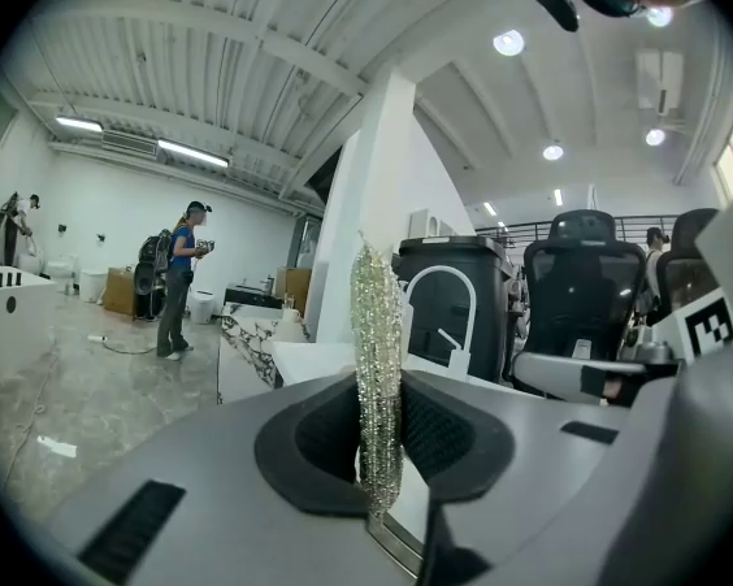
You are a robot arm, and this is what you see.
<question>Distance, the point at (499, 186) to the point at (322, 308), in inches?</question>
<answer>Approximately 232.5 inches</answer>
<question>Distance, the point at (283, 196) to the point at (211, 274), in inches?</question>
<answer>Approximately 73.0 inches</answer>
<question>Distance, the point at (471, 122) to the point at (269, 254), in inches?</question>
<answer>Approximately 202.3 inches</answer>
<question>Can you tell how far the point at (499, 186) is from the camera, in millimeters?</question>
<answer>Approximately 4257 millimeters</answer>
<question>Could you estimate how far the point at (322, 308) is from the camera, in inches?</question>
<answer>Approximately 38.3 inches</answer>
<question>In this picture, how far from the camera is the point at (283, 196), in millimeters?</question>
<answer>Approximately 3181 millimeters</answer>
